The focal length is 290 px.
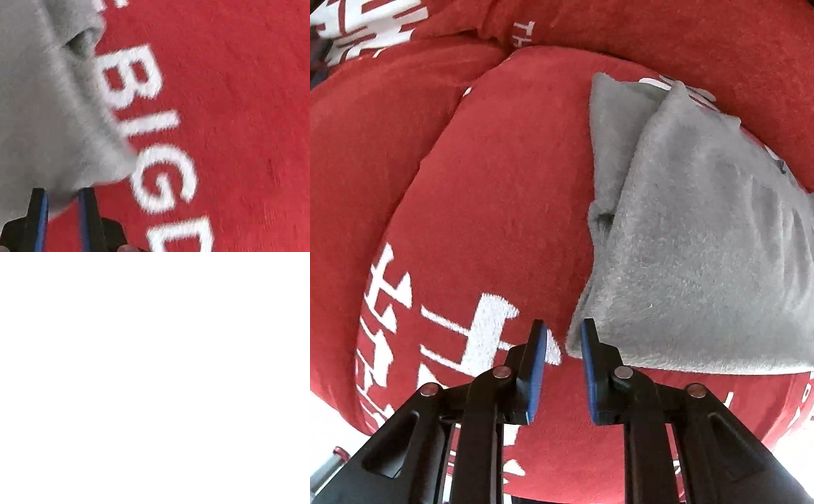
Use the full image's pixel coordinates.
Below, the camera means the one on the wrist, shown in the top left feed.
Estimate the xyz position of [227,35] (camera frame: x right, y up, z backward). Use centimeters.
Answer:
(4.1, 4.6, -14.4)

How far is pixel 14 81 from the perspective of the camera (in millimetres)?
134

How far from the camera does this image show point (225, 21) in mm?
145

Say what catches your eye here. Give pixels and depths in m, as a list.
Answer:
- red cover (255, 40): 0.144 m

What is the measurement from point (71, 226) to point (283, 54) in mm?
144

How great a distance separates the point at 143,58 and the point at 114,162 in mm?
53

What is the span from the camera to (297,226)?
0.136 metres

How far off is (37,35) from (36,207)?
0.090 meters

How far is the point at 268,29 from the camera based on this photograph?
0.478ft

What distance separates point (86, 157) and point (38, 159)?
0.024 metres

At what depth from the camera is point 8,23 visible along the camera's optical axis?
0.449 feet

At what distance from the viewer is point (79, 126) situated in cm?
12.9

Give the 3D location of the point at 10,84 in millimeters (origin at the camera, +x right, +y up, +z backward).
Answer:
(-74, 22, -134)

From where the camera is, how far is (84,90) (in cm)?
13.6

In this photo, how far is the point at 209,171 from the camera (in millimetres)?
137
